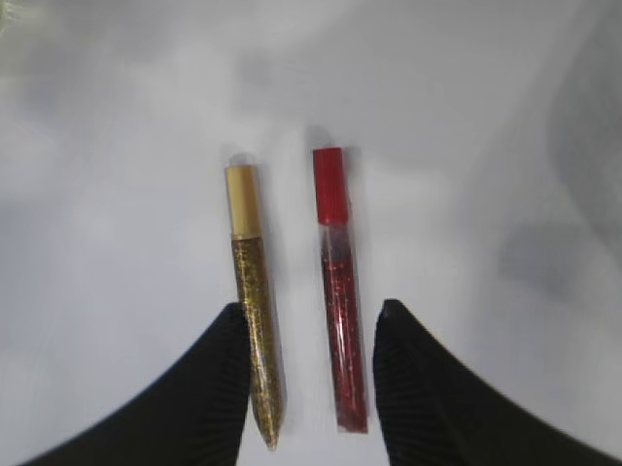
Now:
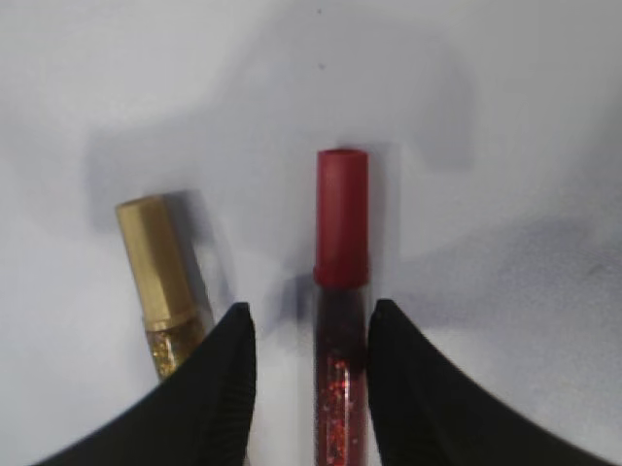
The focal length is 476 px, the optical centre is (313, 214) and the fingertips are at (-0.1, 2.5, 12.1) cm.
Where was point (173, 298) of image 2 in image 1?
[251, 222]
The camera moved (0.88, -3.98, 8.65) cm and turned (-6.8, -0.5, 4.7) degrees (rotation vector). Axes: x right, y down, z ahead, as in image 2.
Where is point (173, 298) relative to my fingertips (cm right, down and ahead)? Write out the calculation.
Match in image 1: (251, 222)
Lens distortion: small
Corrected for the turn = (251, 222) rotated by (6.8, 0.5, -4.7) degrees = (253, 170)
Disparity in y = 170 - 298 = -128 px
Pixels from centre = 170 - 214 = -44 px
Depth = (focal length * move down - pixels from centre * move ahead) / disparity = (476 * (-3.98) - (-44) * 8.65) / (-128) = (-1894.48 - (-380.6)) / (-128) = -1513.88 / (-128) = 11.8 cm
Right of the camera = (x - centre x) * depth / focal length = (173 - 313) * 11.8 / 476 = -3.5 cm
Down from the camera = (y - centre y) * depth / focal length = (298 - 214) * 11.8 / 476 = 2.1 cm
Offset = (right, down, depth) - fingertips = (-3.5, 2.1, 11.8) - (-0.1, 2.5, 12.1) = (-3.4, -0.4, -0.3) cm
Would closing now pinch that exact spot? maybe
